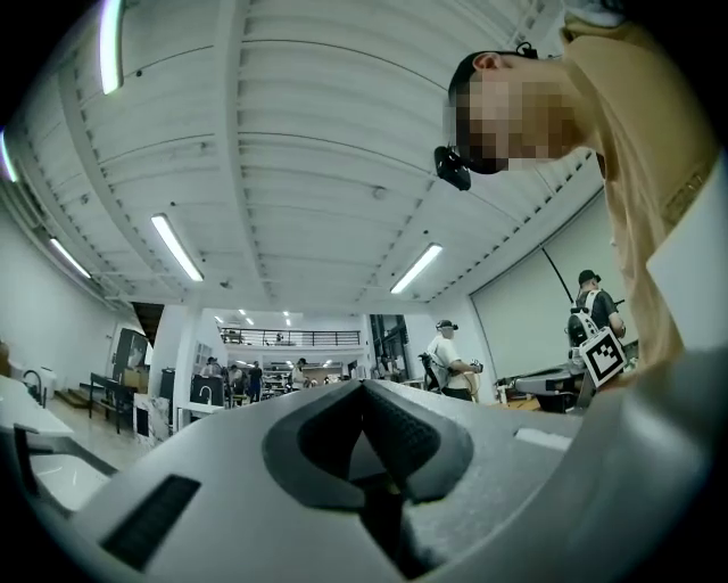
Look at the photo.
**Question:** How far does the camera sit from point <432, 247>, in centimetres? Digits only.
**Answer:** 220.8

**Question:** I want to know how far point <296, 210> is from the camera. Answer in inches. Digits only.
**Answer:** 82.9

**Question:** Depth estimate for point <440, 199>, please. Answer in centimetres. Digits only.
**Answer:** 194.1

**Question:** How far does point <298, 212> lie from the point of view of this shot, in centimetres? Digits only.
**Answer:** 213.8

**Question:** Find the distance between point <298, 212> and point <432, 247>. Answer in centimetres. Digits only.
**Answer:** 189.2

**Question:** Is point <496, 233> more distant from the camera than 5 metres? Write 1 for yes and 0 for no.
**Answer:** 0

